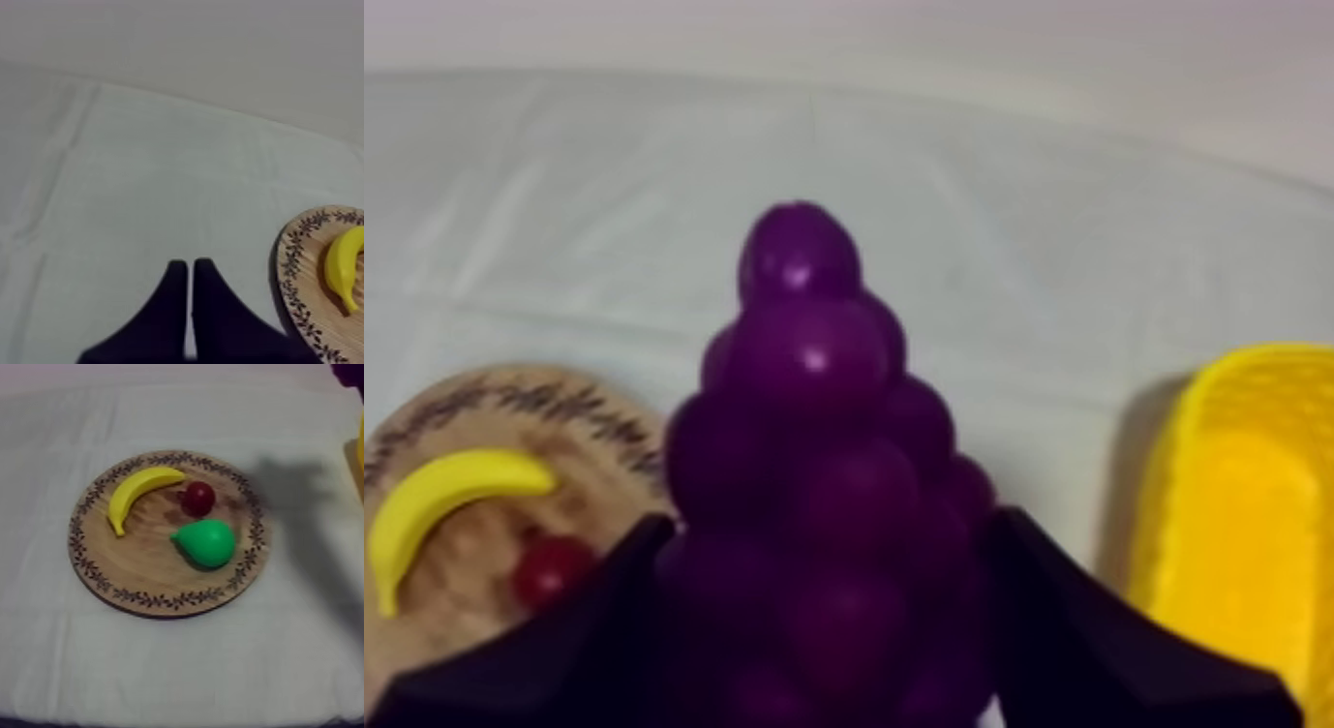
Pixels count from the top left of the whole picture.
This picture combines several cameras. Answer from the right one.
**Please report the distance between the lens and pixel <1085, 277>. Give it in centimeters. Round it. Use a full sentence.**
The camera sees pixel <1085, 277> at a depth of 44 centimeters.

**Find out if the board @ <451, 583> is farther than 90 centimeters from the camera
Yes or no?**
No

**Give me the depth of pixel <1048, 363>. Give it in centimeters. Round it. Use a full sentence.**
Measured from the camera, pixel <1048, 363> is 43 centimeters away.

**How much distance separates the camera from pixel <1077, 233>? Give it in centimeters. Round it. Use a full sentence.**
In camera coordinates, pixel <1077, 233> has a depth of 45 centimeters.

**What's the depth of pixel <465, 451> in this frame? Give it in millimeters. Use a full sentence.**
The distance between the lens and pixel <465, 451> is 415 millimeters.

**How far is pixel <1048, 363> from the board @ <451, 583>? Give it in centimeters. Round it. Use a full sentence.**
The distance of pixel <1048, 363> from the board @ <451, 583> is about 38 centimeters.

